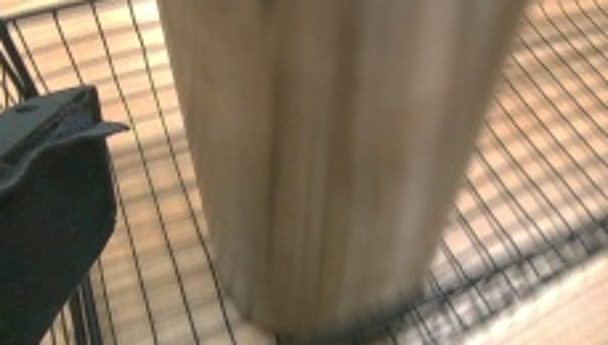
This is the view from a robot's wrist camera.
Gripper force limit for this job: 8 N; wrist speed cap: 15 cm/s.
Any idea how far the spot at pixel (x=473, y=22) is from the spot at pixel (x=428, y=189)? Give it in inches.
2.1 inches

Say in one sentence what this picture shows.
A smooth, brownish-grey metallic-looking cylinder stands in a black wire basket, with a dark gripper part at the left edge.

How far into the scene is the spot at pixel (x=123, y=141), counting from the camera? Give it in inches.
10.5 inches

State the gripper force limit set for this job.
8 N

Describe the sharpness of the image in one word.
Blurry

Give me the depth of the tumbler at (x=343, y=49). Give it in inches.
4.0 inches

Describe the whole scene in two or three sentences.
A tall, shiny cylindrical object fills the middle of the view, inside a basket of thin black wires. A light wood-toned surface with striped shadows shows through the wires. A dark part, likely the gripper's, juts in from the left.

